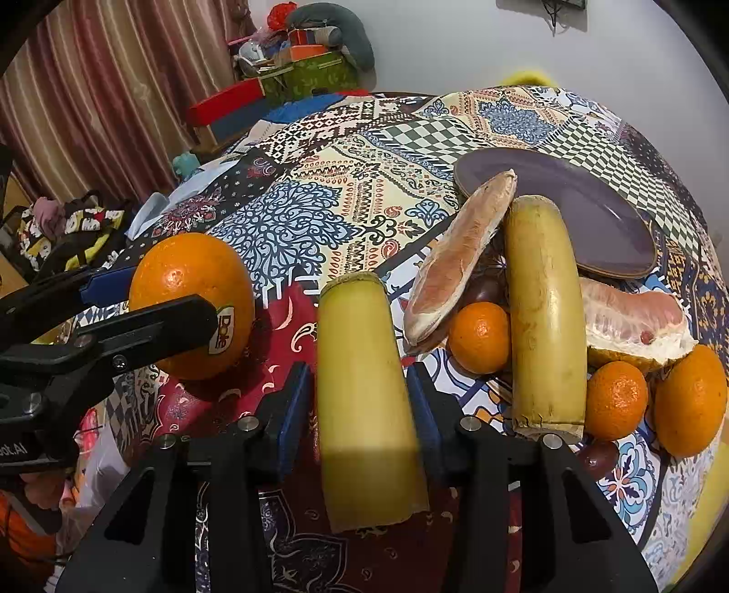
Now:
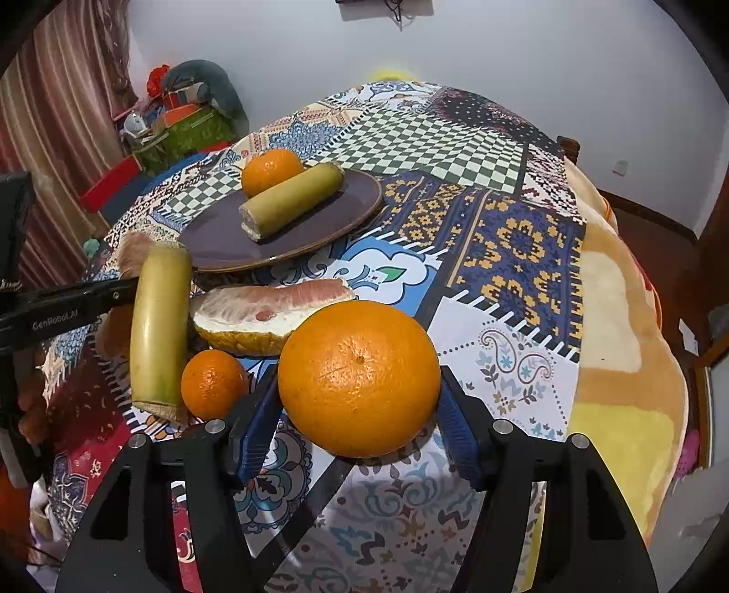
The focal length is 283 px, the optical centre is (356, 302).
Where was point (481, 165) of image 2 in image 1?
[679, 227]
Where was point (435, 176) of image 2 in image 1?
[658, 224]
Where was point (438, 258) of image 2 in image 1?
[689, 312]
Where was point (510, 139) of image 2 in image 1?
[679, 201]
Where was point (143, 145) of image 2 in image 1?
[259, 74]
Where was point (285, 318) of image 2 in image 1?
[661, 343]
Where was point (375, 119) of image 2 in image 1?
[581, 131]
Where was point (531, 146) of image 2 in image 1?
[691, 214]
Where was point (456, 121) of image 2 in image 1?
[642, 164]
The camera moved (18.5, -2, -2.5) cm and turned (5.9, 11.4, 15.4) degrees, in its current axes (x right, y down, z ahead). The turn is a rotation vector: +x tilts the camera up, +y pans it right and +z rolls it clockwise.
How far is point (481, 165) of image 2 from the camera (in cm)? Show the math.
Match in image 1: (679, 227)
Lens distortion: too large to triangulate
Depth by eye: about 26.2 cm
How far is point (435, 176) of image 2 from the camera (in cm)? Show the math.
Match in image 1: (658, 224)
Lens distortion: too large to triangulate
Depth by eye: about 26.2 cm
